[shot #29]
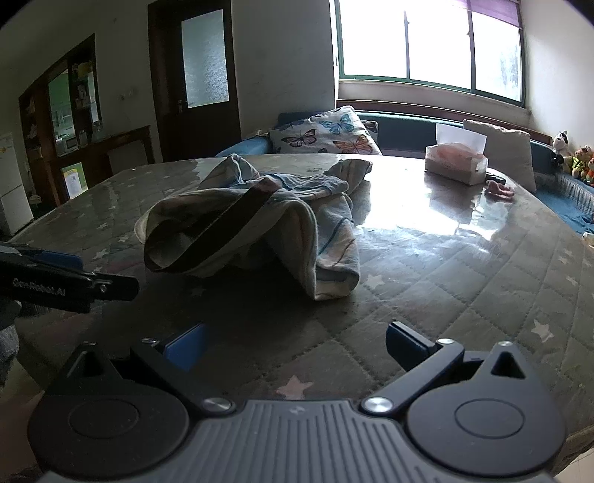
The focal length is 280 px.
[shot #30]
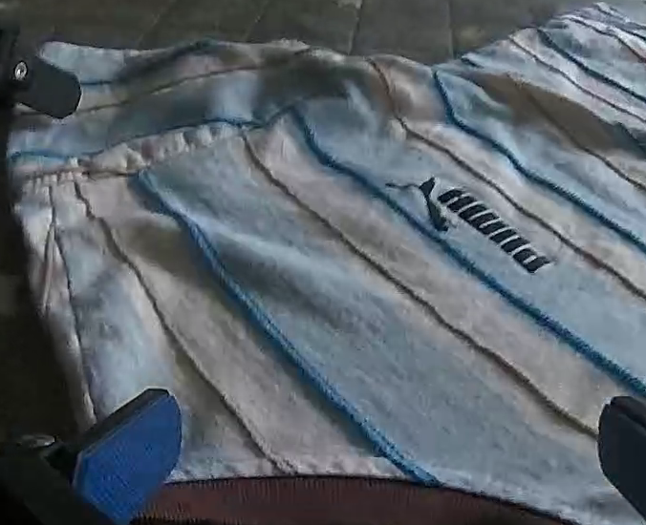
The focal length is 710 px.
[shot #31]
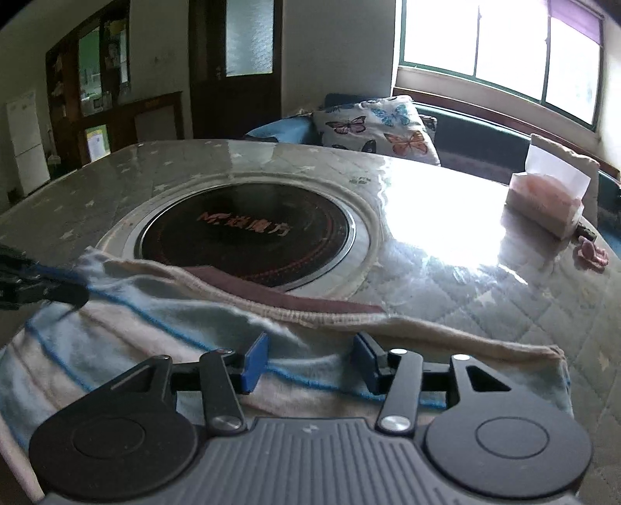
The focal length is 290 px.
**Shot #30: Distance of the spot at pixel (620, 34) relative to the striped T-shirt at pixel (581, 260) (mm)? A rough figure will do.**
214 mm

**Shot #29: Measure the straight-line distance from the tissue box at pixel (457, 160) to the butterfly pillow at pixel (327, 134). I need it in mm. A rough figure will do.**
1252 mm

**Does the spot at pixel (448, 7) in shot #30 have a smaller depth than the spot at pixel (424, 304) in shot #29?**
no

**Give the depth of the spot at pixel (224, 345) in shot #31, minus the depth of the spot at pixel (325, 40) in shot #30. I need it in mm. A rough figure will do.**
-196 mm

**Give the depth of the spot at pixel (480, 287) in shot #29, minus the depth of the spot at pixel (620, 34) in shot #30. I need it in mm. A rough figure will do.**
-152 mm

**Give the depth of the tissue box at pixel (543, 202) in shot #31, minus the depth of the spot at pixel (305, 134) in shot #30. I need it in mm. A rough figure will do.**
53 mm

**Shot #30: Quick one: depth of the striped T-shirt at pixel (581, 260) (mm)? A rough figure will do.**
231 mm

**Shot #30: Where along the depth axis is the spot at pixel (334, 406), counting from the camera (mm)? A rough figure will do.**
173 mm

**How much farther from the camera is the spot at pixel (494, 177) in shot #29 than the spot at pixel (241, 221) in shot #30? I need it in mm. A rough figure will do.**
255 mm

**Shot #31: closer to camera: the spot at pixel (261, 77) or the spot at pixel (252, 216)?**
the spot at pixel (252, 216)

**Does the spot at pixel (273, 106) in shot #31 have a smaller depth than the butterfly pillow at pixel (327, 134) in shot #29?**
no

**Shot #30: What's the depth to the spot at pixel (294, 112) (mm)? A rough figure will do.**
270 mm

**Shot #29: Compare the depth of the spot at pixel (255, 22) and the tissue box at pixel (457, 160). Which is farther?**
the spot at pixel (255, 22)

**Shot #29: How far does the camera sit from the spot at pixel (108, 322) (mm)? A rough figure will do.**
210 mm

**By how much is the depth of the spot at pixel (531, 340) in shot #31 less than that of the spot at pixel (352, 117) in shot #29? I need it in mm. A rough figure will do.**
1458 mm

